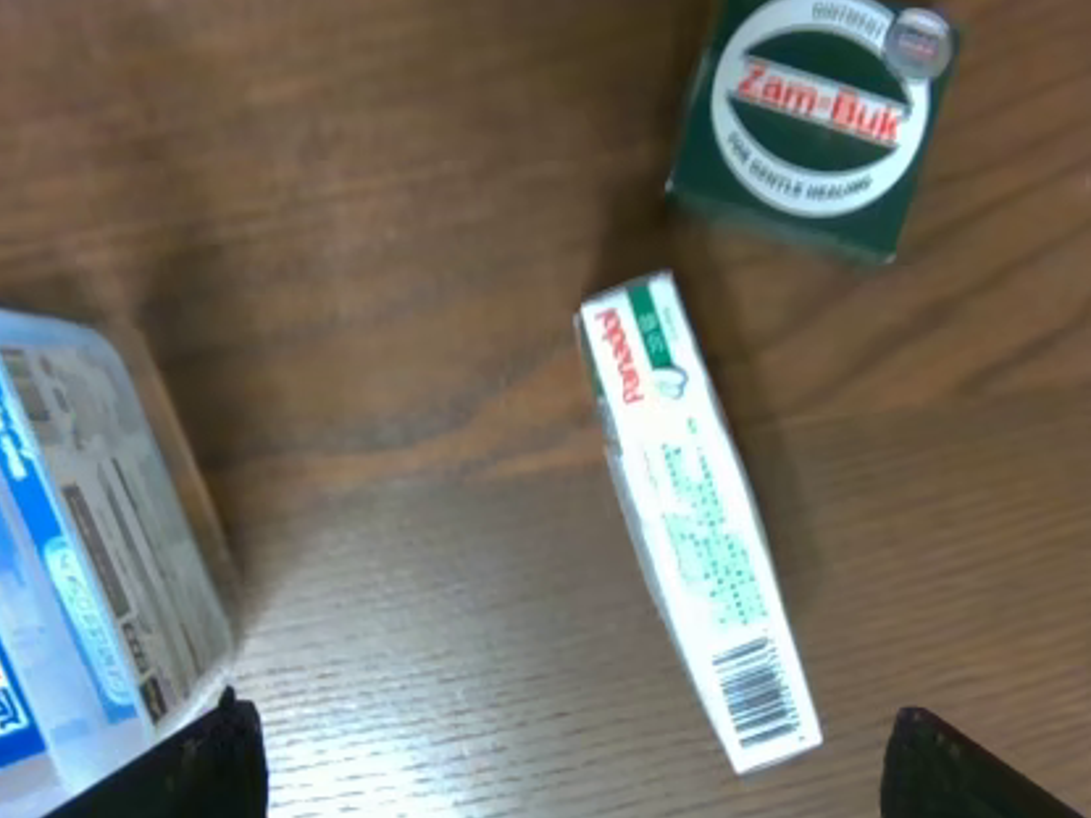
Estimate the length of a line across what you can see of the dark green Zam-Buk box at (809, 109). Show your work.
Actual size ~ 6.1 cm
Endpoints: (697, 76), (926, 144)
Apparent size = sqrt((926 - 697)**2 + (144 - 76)**2) = 239 px
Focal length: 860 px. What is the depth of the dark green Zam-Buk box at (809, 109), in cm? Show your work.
Depth = focal length * actual size / apparent size = 860 * 6.1 / 239 = 21.9 cm
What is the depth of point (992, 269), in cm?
24.8
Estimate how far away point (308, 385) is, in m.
0.244
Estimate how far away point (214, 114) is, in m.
0.234
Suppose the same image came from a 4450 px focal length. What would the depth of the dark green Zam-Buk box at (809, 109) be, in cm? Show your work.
Depth = focal length * actual size / apparent size = 4450 * 6.1 / 239 = 113.6 cm
